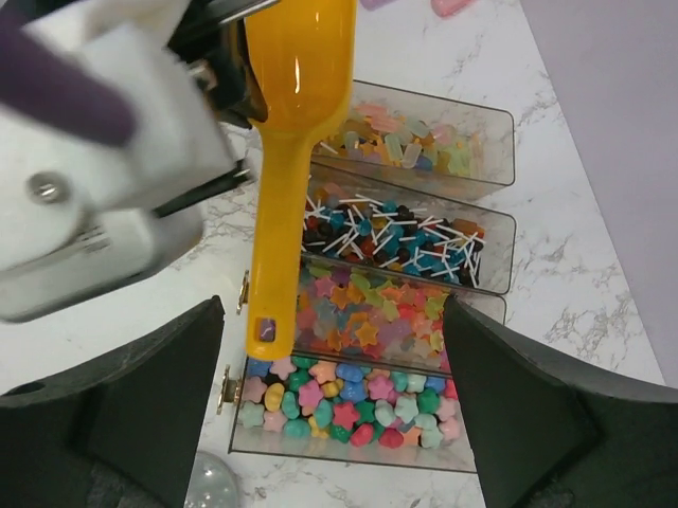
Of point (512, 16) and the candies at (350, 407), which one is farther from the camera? Point (512, 16)
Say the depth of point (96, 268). 73 mm
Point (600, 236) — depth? 496 mm
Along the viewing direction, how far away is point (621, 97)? 433 mm
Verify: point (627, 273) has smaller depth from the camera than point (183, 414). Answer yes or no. No
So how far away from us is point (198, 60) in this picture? 107 mm
